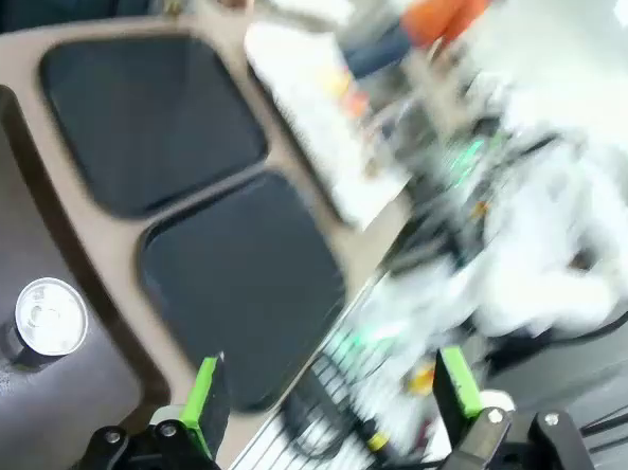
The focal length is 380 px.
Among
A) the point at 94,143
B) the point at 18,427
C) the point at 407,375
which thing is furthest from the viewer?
the point at 407,375

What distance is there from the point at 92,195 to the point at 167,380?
0.214m

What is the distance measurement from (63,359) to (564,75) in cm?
410.0

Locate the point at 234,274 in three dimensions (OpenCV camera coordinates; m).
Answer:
(-0.106, 0.052, 0.498)

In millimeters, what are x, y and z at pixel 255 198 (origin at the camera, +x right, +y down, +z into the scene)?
(-90, -57, 587)

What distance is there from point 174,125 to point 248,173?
143 mm

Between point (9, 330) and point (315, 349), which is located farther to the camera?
point (315, 349)

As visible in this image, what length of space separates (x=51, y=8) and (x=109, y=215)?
32.9 cm

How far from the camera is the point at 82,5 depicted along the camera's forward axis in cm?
42.2

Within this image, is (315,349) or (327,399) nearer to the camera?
(315,349)

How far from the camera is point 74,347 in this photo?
202 mm

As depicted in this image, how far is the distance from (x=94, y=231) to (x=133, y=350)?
132 mm

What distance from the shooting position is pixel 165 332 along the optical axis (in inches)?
15.17

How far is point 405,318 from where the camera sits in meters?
1.054

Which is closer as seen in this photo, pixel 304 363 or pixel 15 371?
pixel 15 371

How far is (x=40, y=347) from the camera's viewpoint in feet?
0.603

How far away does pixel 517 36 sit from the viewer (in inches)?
120.08

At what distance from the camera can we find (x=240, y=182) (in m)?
0.572

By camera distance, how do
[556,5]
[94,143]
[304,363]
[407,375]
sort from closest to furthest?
[94,143], [304,363], [407,375], [556,5]

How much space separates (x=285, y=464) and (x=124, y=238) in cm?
49.1

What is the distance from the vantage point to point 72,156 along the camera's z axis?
0.363m

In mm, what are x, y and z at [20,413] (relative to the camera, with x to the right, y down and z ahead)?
(-251, 147, 230)

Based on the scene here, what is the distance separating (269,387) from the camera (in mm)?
468
